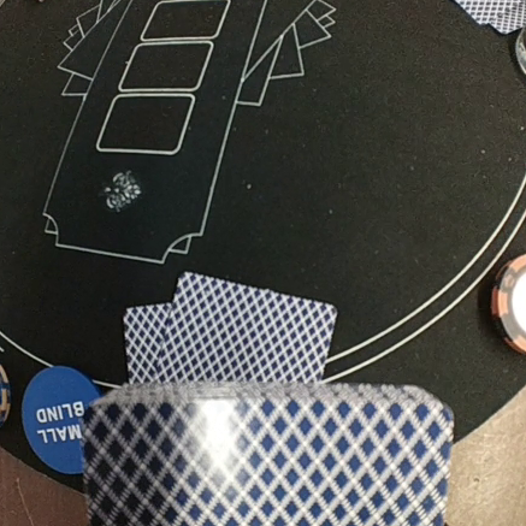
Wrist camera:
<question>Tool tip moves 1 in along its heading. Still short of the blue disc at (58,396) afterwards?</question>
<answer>yes</answer>
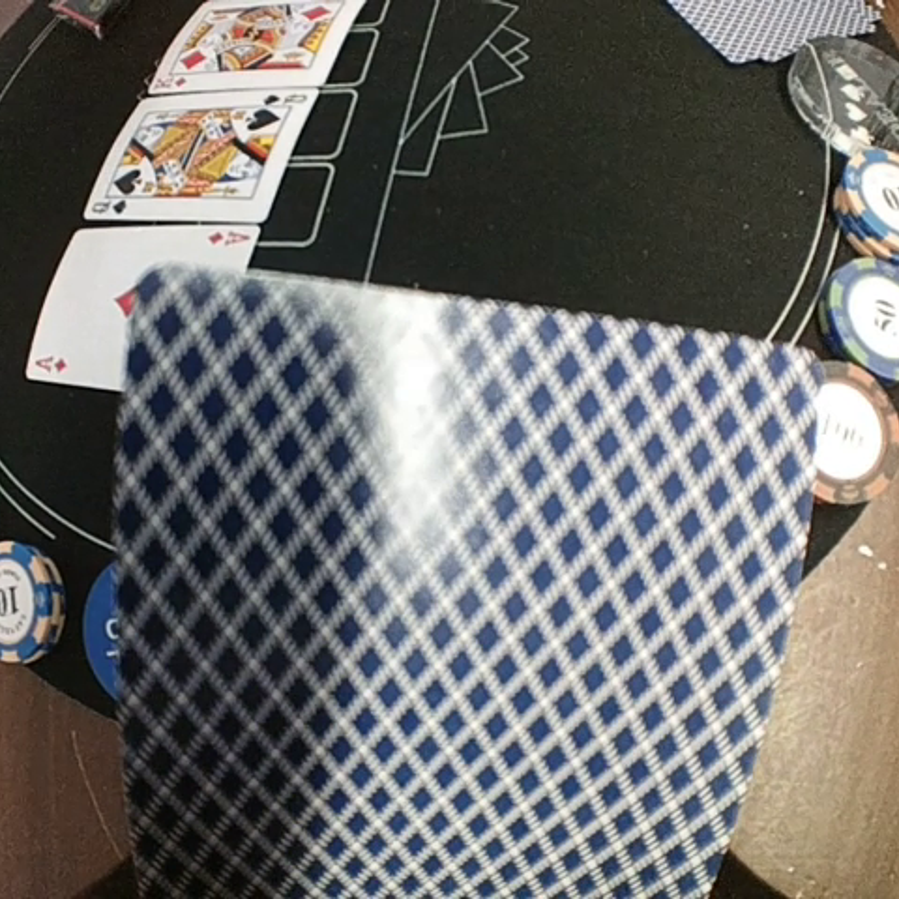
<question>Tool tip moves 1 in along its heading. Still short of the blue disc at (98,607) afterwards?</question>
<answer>yes</answer>
